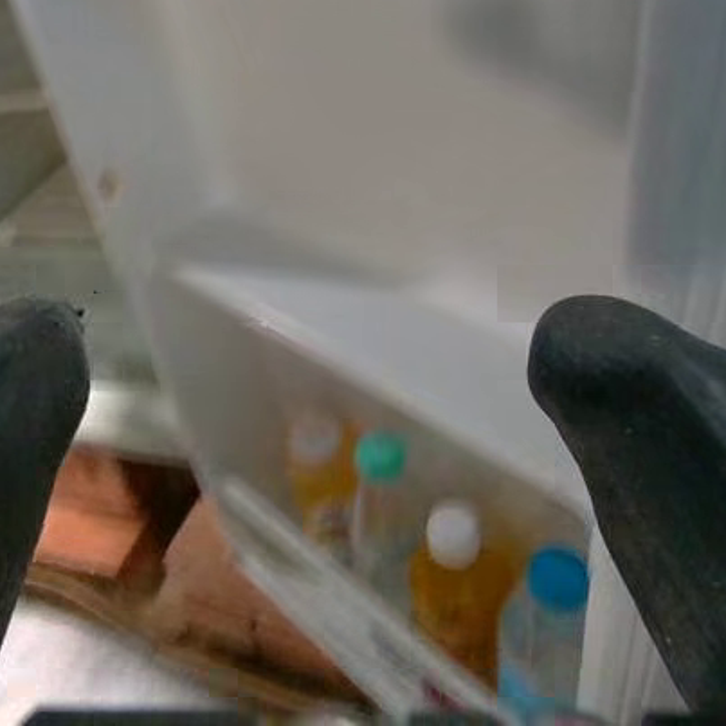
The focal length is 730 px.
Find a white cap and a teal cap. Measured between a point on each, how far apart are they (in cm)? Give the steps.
White cap: pixel (453, 526), depth ~ 41.2 cm
Teal cap: pixel (381, 454), depth ~ 44.3 cm
Offset in the image plane ~ 5.0 cm
Depth offset = 44.3 - 41.2 = 3.1 cm
Total distance = sqrt(offset in the image plane**2 + depth offset**2) = sqrt(5.0**2 + 3.1**2) = 5.9 cm
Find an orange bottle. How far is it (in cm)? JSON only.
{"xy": [460, 577], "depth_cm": 41.6}
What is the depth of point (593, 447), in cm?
9.0
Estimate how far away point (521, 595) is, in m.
0.394
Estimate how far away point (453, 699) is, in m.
0.454
